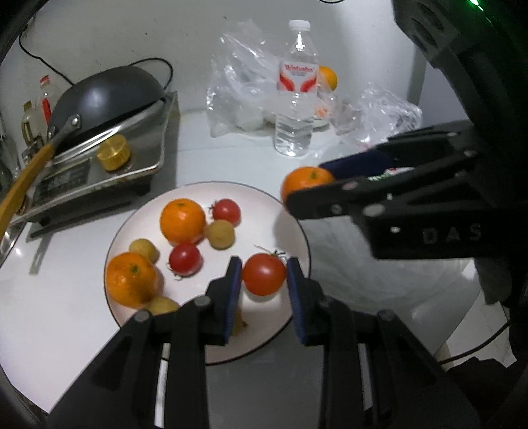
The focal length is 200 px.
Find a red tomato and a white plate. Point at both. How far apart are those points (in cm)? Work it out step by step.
Red tomato: at (264, 274), depth: about 11.7 cm
White plate: at (264, 205), depth: about 20.1 cm
Difference in the image plane: about 4.4 cm
Depth difference = 20.1 - 11.7 = 8.4 cm
Total distance = sqrt(difference in the image plane^2 + depth difference^2) = sqrt(4.4^2 + 8.4^2) = 9.5 cm
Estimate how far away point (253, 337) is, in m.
0.12
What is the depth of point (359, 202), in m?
0.08
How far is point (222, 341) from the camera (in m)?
0.07
